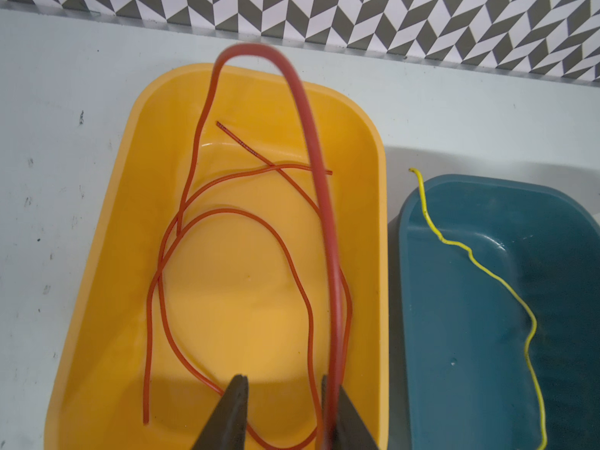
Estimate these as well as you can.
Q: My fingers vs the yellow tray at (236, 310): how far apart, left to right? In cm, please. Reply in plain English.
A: Just about 3 centimeters left.
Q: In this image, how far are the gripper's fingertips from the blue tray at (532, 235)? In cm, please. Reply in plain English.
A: Around 28 centimeters to the blue tray at (532, 235).
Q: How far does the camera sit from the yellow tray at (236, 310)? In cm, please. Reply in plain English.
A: Somewhere near 21 centimeters.
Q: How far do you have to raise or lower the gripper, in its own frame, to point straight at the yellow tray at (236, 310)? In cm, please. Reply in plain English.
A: Move the gripper 5 centimeters down.
